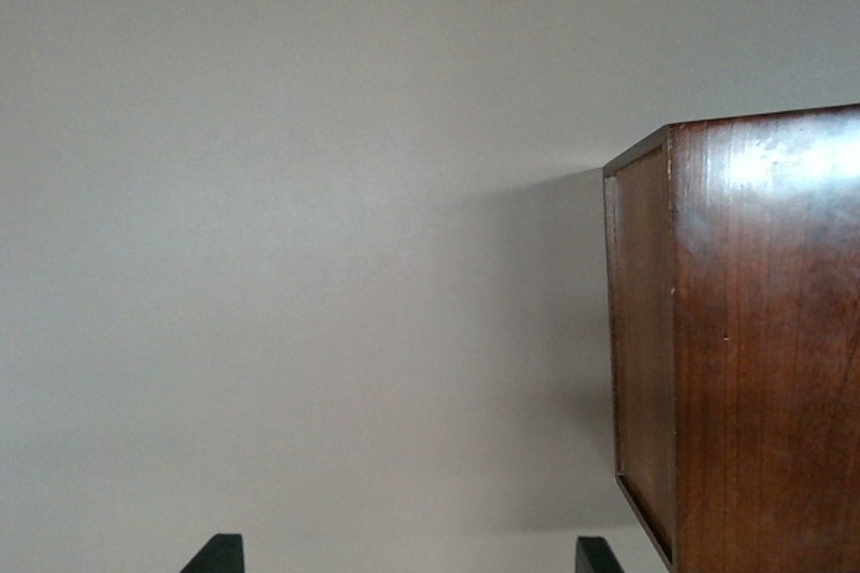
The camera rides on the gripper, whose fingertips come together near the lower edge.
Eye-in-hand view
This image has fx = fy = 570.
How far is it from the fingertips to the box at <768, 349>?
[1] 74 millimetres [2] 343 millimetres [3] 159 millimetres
2
